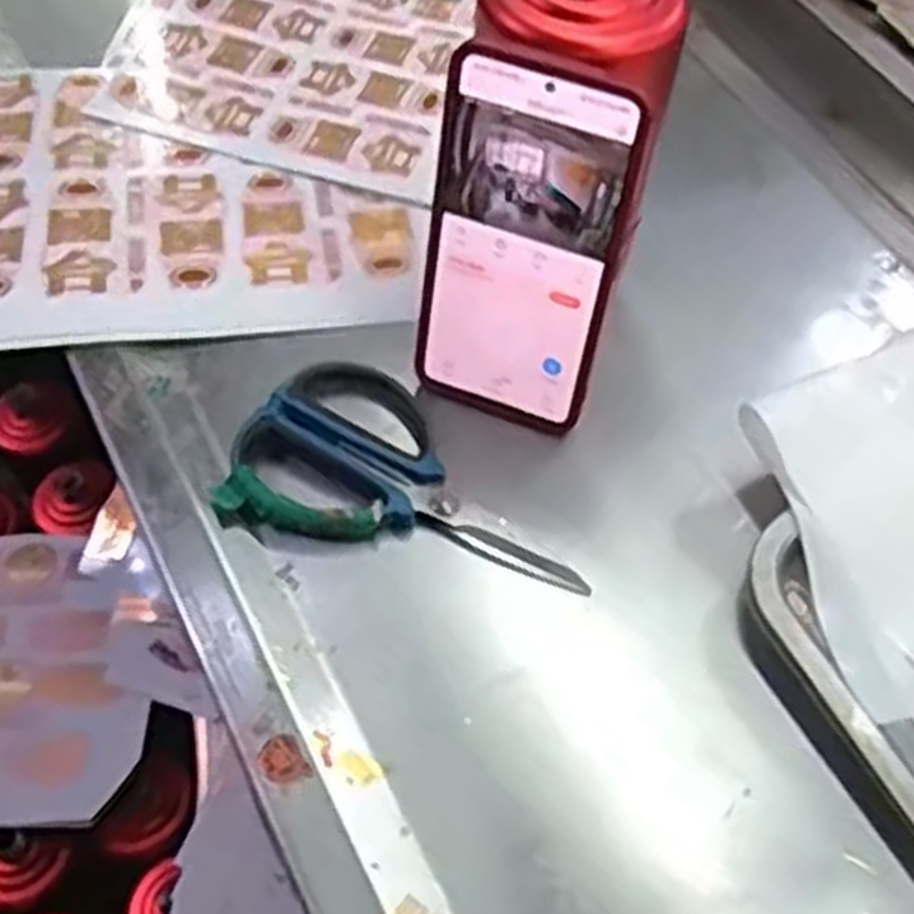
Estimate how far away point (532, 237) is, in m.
0.475
